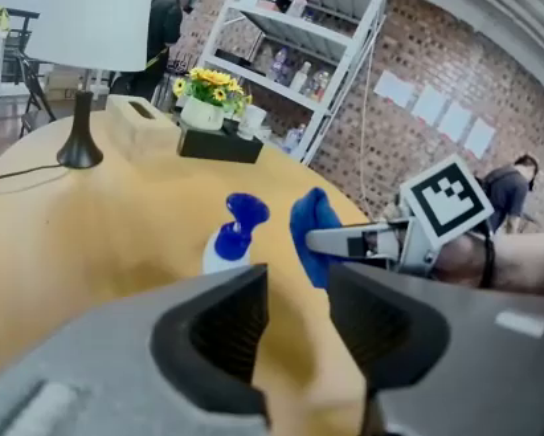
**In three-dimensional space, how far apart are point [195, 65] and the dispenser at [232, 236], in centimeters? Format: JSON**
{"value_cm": 232.1}

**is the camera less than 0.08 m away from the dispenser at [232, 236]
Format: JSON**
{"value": false}

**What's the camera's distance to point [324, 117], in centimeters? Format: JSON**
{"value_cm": 144.7}

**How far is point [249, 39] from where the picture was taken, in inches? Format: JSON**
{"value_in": 54.2}

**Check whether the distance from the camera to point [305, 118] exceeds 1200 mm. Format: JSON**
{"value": true}

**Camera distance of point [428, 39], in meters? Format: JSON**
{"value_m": 0.870}

